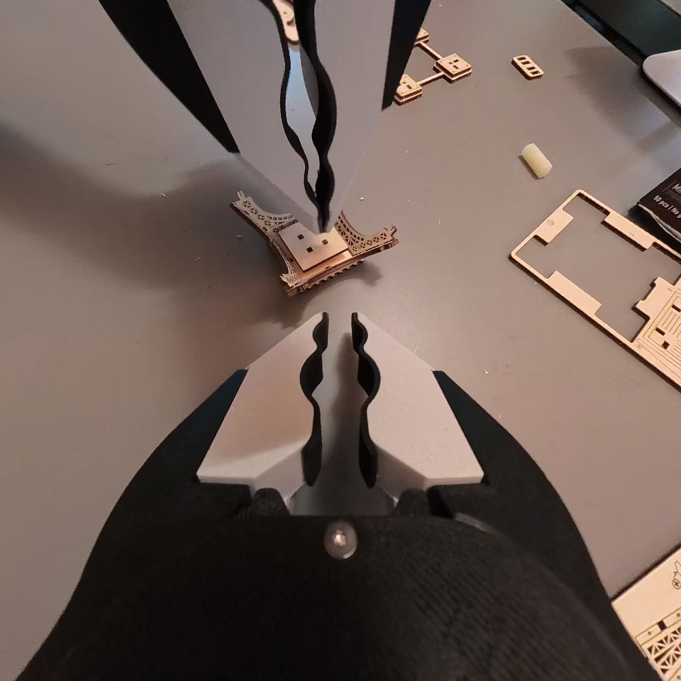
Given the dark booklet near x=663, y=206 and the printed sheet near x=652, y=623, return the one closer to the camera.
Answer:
the printed sheet
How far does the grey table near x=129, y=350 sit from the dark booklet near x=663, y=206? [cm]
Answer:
35.0 cm
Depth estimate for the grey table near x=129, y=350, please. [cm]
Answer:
15.6 cm
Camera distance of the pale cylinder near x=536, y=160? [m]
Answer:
0.213 m
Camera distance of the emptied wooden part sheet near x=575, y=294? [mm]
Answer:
179 mm
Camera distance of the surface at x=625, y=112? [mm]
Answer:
249 mm
